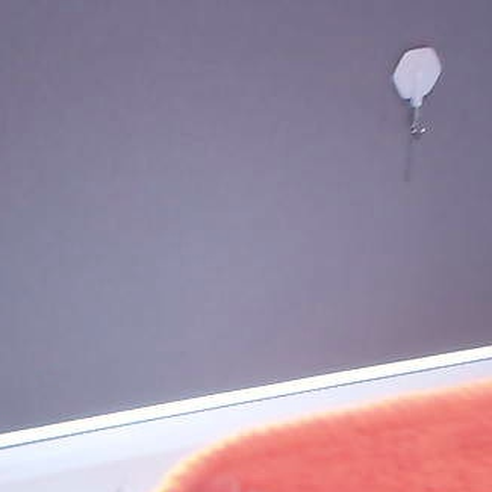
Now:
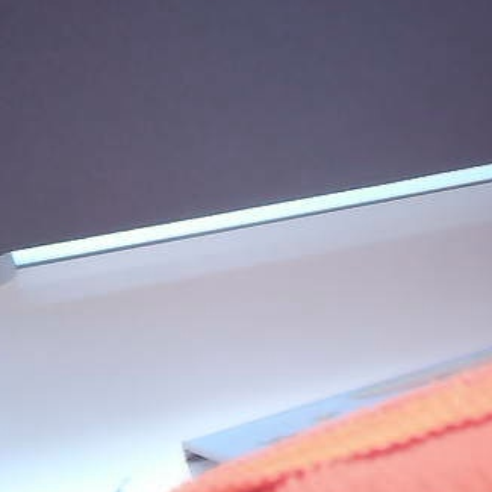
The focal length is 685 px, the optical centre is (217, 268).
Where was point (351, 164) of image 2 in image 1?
[243, 370]
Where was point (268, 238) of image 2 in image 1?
[181, 428]
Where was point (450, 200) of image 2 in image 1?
[324, 398]
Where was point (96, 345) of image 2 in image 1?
out of view
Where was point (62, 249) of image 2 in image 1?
[15, 437]
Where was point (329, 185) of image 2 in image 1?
[227, 386]
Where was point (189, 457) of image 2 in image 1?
out of view
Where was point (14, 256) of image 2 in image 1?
out of view
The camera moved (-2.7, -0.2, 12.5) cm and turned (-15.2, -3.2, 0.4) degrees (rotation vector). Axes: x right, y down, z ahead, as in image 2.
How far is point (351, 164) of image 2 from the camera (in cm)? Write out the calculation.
Same point in image 1: (243, 370)
Lens distortion: small
Without the rotation = (243, 370) rotated by (15.2, 3.2, -0.4) degrees = (282, 187)
Disparity in x = 282 - 351 = -69 px
Pixels from centre = 282 - 217 = 65 px
Depth = (focal length · move right - pixels from centre · move ahead) / disparity = (685 · (-2.7) - 65 · 12.5) / (-69) = (-1849.5 - 812.5) / (-69) = -2662 / (-69) = 38.6 cm
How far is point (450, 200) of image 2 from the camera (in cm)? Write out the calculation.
Same point in image 1: (324, 398)
Lens distortion: small
Without the rotation = (324, 398) rotated by (15.2, 3.2, -0.4) degrees = (362, 214)
Disparity in x = 362 - 450 = -88 px
Pixels from centre = 362 - 217 = 145 px
Depth = (focal length · move right - pixels from centre · move ahead) / disparity = (685 · (-2.7) - 145 · 12.5) / (-88) = (-1849.5 - 1812.5) / (-88) = -3662 / (-88) = 41.6 cm
